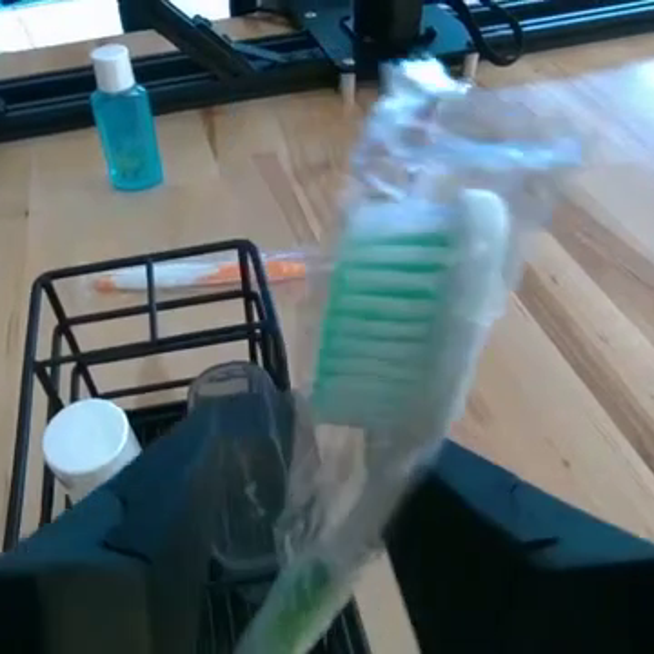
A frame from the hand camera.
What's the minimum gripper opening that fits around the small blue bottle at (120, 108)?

About 0.035 metres.

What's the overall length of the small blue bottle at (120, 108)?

About 0.092 metres.

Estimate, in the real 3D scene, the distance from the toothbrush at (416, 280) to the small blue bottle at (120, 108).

About 0.331 metres.

